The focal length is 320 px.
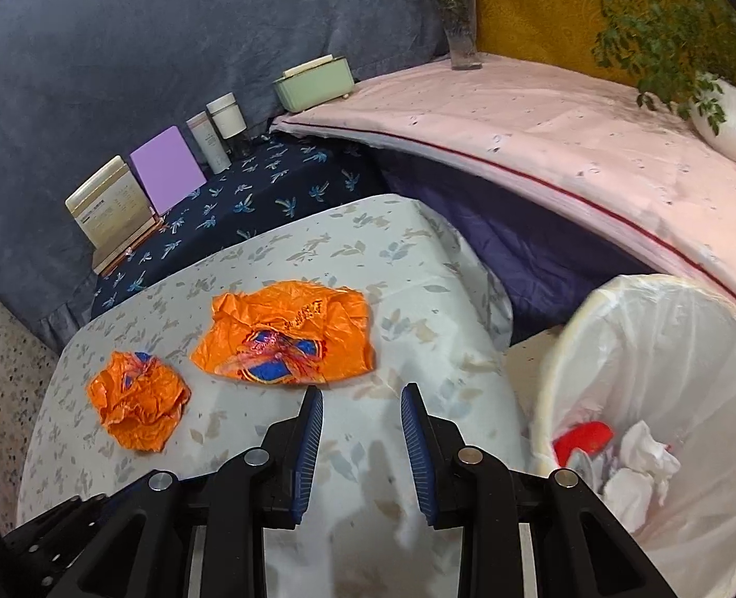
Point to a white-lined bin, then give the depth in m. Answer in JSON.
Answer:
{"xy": [548, 383], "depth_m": 0.158}

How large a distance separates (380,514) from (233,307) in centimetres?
18.9

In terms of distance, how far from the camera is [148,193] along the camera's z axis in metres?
0.721

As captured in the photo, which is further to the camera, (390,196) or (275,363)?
(390,196)

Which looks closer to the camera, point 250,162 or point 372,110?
point 372,110

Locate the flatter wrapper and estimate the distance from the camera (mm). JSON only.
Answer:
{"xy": [288, 338], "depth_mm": 244}

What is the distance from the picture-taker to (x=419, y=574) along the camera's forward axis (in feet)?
0.382

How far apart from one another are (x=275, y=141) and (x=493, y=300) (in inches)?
29.49

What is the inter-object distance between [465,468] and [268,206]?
24.86 inches

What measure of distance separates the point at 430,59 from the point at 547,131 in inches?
33.26

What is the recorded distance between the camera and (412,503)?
0.145 meters

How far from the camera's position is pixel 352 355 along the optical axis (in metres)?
0.206

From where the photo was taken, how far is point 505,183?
0.305 meters

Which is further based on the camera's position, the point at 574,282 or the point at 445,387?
the point at 574,282

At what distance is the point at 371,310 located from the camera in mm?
250

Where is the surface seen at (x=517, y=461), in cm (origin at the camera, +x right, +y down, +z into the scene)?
(8.0, 8.5, 14.3)

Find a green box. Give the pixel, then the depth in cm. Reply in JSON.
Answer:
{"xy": [314, 82], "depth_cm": 66.8}

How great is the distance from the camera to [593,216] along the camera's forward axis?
234 mm

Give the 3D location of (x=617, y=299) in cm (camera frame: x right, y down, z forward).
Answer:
(17.8, -0.2, 18.2)

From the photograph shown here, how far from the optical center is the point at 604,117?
1.146 feet
